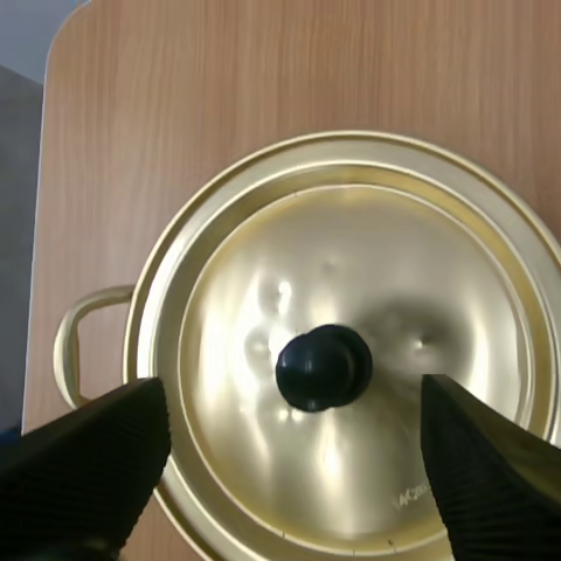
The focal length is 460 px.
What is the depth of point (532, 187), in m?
0.22
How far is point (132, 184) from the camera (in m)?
0.28
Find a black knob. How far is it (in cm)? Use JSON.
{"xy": [323, 367], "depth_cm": 13.4}
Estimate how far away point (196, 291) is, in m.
0.18
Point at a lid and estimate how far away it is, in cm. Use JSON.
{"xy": [429, 269], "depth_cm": 15.8}
